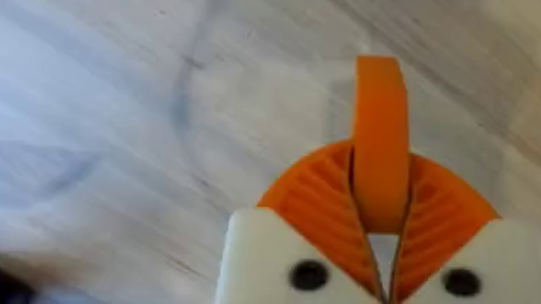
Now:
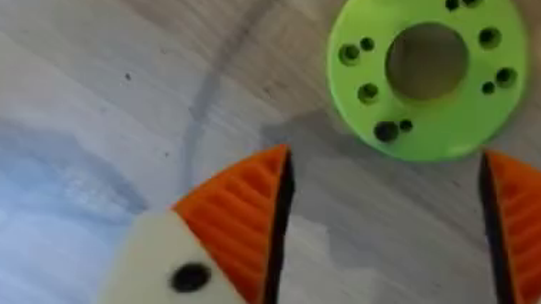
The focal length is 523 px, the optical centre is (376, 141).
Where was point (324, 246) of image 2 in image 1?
[259, 51]
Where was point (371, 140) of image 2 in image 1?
out of view
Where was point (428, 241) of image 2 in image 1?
[356, 49]
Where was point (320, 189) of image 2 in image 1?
out of view
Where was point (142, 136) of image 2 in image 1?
out of view
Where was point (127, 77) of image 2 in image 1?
out of view
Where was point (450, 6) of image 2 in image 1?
out of view
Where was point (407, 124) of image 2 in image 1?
out of view
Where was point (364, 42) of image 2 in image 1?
out of view
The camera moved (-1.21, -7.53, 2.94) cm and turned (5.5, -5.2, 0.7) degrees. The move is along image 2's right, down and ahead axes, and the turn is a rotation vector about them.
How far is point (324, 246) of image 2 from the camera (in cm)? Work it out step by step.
In image 1: (259, 51)
Lens distortion: small
With the camera's turn undone = (259, 51) rotated by (-5.5, 5.2, -0.7) degrees = (308, 104)
Parallax in y = 104 - 246 = -142 px
Pixels from centre = 104 - 141 = -37 px
Depth = (focal length * move down - pixels from centre * move ahead) / parallax = (523 * (-7.53) - (-37) * 2.94) / (-142) = (-3938.19 - (-108.78)) / (-142) = -3829.41 / (-142) = 27.0 cm
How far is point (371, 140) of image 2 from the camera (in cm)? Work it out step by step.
In image 1: out of view, so can't triangulate
Estimated depth ≈ 23.3 cm
